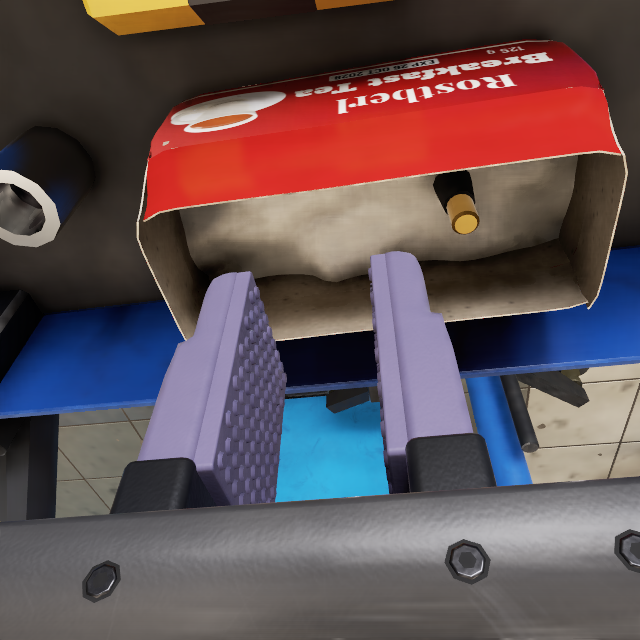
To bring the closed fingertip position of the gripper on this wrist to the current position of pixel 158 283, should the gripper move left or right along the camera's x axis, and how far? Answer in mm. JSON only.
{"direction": "left", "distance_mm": 50}

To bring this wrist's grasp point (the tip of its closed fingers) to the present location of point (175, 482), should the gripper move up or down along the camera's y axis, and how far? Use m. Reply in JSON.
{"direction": "down", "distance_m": 0.023}

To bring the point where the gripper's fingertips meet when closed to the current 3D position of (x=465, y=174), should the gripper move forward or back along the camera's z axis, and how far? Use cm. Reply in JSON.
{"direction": "forward", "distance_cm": 4.3}

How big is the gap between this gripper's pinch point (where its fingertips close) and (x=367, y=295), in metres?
0.063

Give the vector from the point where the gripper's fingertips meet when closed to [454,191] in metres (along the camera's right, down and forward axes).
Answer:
(0.042, -0.042, 0.036)

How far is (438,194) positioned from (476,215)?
0.021 m

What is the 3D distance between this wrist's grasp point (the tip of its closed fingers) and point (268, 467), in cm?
3.7

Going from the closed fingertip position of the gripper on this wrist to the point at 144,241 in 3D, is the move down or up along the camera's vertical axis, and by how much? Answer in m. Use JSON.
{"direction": "up", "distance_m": 0.024}

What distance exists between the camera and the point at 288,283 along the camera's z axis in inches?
8.17

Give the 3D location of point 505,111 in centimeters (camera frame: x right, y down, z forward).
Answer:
(5.1, -5.7, 14.4)

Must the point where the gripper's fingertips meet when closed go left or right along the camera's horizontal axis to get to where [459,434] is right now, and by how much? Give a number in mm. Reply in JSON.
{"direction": "right", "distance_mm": 19}

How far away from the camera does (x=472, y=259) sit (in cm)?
19.7

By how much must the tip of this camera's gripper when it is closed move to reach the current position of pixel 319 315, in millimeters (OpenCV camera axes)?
(-1, -2, 53)

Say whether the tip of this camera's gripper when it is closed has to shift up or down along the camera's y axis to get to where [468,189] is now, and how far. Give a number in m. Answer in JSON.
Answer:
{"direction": "up", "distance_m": 0.042}

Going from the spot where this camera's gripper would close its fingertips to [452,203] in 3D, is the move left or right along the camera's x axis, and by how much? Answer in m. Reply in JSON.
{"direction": "right", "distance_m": 0.041}

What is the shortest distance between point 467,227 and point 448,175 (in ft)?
0.076

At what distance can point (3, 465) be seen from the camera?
261 mm

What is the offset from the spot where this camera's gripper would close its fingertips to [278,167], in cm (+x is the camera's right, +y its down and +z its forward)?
(-1.2, -4.3, 1.4)

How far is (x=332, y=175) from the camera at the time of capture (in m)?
0.139
